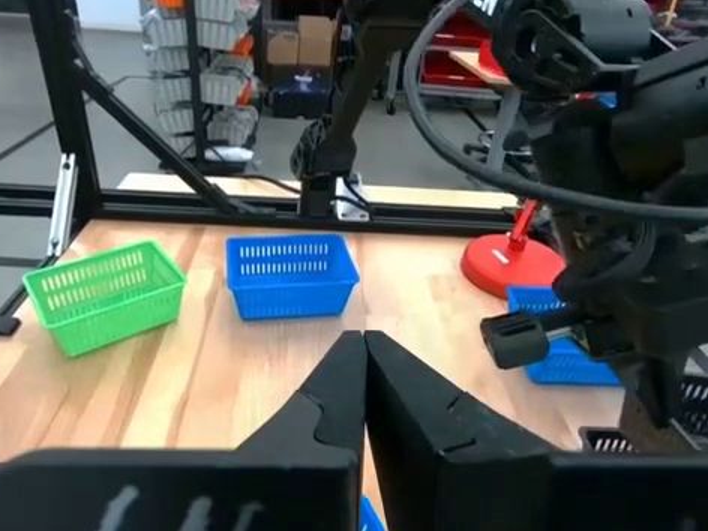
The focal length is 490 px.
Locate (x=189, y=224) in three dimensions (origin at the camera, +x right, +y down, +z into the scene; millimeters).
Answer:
(-258, -65, 742)

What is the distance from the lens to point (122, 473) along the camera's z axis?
0.033 m

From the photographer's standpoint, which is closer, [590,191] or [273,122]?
[590,191]

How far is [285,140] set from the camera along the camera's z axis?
3367 millimetres

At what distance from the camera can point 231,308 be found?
58.5 cm

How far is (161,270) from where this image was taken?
22.59 inches

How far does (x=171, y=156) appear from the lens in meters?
0.688

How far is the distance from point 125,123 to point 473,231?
0.545m

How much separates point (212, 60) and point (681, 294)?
2794 mm

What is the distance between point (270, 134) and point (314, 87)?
0.597m

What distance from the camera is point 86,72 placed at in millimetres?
616

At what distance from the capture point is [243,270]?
0.625 meters

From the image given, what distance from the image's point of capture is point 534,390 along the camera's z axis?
524mm

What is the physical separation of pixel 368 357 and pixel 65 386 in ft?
1.564

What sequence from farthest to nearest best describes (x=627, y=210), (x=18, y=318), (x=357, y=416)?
(x=18, y=318) → (x=627, y=210) → (x=357, y=416)

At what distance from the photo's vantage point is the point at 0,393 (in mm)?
438

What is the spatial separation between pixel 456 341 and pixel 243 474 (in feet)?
1.847

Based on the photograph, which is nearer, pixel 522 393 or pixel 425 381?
pixel 425 381

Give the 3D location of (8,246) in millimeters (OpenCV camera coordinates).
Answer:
(-1588, -87, 2094)

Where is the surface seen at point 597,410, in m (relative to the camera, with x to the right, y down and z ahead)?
(0.247, 0.148, 0.512)

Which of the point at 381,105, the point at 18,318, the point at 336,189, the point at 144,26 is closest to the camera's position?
the point at 18,318

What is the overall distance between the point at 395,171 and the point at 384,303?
2568 millimetres

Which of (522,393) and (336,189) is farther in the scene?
(336,189)
